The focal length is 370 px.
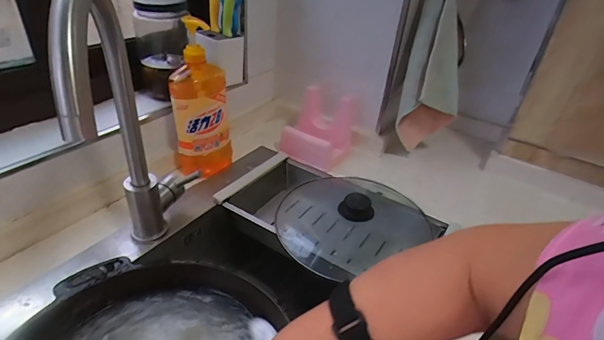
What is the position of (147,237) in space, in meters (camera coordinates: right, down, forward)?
(-0.232, 0.102, 0.550)

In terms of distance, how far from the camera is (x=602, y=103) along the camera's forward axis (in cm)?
62.9

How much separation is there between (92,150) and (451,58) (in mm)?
686

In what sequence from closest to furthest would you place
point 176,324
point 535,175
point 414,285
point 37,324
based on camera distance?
1. point 414,285
2. point 37,324
3. point 176,324
4. point 535,175

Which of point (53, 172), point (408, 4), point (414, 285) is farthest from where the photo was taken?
point (408, 4)

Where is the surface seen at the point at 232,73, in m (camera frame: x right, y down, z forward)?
(-0.148, -0.205, 0.781)

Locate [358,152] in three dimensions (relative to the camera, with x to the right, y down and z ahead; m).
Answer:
(0.129, -0.040, 0.837)

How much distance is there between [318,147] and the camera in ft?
2.48

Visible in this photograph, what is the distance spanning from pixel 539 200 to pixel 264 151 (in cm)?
57.4

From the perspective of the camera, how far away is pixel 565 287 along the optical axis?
216 millimetres

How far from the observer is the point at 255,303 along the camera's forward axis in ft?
1.61

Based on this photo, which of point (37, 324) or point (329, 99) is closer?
point (37, 324)

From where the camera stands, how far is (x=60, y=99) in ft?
0.84

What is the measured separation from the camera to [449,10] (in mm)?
674

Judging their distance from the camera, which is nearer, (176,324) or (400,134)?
(176,324)

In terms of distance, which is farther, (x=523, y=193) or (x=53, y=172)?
(x=523, y=193)

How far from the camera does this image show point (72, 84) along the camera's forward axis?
258 mm

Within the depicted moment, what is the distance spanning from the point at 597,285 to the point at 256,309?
15.27 inches

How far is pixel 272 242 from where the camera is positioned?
620 mm

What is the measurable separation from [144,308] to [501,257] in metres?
0.44

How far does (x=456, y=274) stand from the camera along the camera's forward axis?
0.994ft

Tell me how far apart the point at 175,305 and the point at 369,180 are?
41.4 centimetres

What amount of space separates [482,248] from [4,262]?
59.6cm
